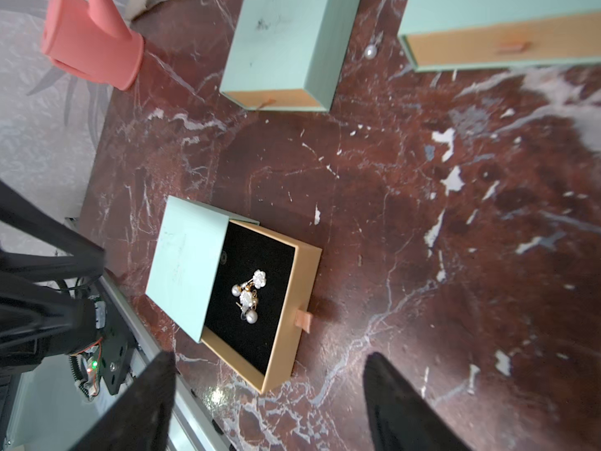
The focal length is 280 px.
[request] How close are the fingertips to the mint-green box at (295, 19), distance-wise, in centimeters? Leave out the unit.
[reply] 19.8
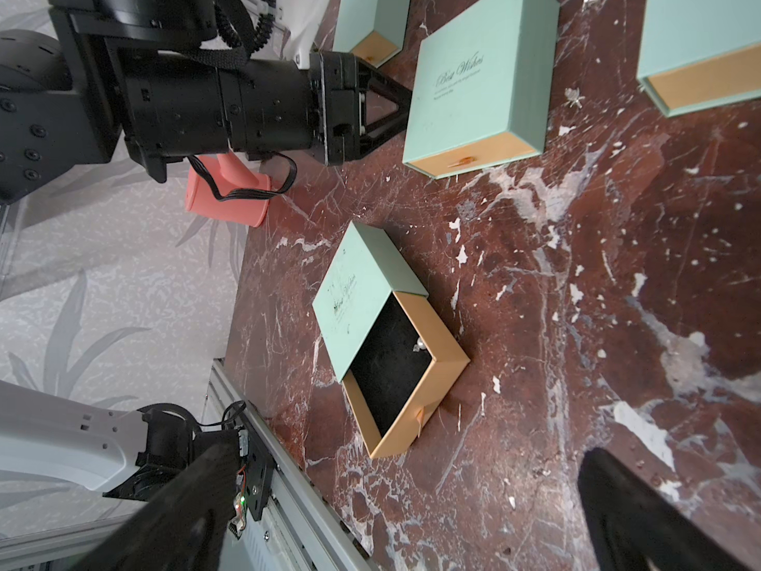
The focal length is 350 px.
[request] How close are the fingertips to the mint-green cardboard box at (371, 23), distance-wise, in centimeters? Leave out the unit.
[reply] 35.5
